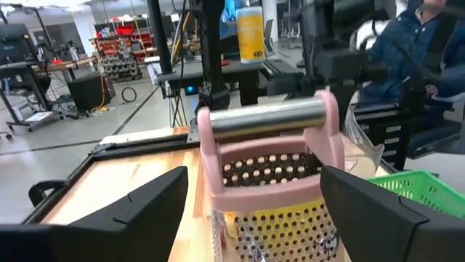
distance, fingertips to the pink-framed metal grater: 92mm
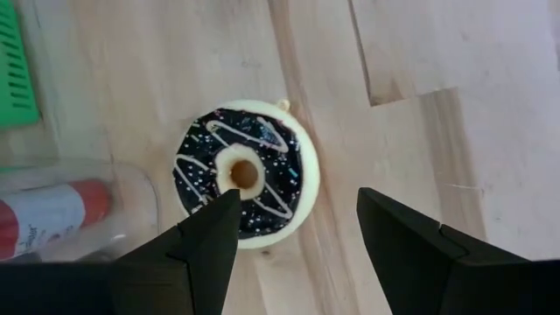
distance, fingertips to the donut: 51mm
